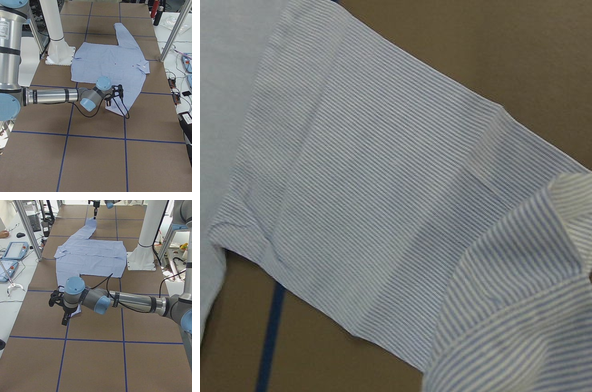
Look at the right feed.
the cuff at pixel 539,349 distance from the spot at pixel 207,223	10.1 inches
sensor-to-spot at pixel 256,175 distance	13.1 inches
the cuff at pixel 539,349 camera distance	8.9 inches
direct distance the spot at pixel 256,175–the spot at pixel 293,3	5.8 inches
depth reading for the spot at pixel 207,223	13.1 inches
